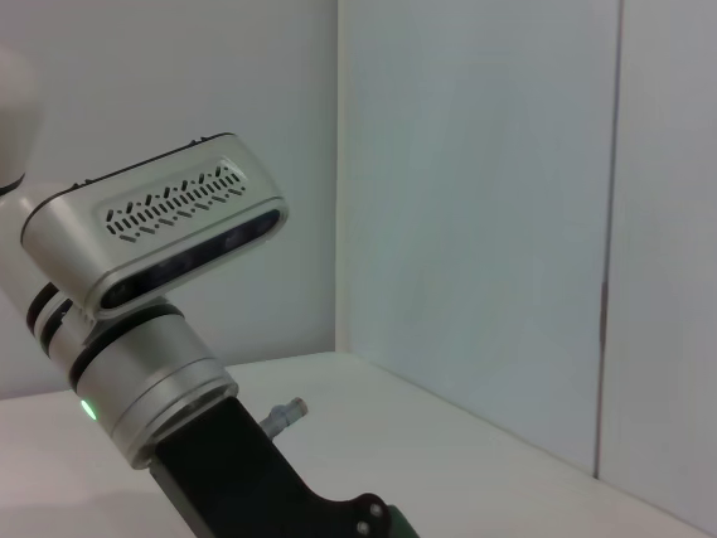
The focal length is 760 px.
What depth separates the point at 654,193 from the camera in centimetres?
51.9

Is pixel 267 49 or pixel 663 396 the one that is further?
pixel 267 49

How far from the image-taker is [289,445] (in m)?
0.638

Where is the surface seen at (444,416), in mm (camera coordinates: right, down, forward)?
(80, 138, 713)

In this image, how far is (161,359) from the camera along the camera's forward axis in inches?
12.43

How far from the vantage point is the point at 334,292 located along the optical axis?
88.9 centimetres

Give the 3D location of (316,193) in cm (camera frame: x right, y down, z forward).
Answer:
(-4.7, -8.5, 85.7)

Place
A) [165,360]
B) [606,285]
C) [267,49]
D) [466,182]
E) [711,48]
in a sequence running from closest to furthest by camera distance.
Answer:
[165,360] < [711,48] < [606,285] < [466,182] < [267,49]

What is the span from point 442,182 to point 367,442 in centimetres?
24.7

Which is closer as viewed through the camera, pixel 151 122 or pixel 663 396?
pixel 663 396

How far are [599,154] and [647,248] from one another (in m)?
0.077

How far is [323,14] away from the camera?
82.4 centimetres

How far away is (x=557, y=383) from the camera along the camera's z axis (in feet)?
2.030

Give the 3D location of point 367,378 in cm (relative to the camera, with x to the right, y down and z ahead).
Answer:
(0.9, 11.6, 80.4)

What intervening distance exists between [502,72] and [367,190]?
0.232 metres

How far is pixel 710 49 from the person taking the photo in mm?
473

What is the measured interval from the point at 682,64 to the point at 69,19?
0.526 meters

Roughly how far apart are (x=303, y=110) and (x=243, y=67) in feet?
0.261

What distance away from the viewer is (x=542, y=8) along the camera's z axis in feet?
1.914

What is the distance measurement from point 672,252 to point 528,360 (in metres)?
0.170

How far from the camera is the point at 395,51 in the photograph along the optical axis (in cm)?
75.1

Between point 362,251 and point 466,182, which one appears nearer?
point 466,182

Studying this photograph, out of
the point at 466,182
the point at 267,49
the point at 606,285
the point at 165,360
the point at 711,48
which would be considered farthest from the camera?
the point at 267,49
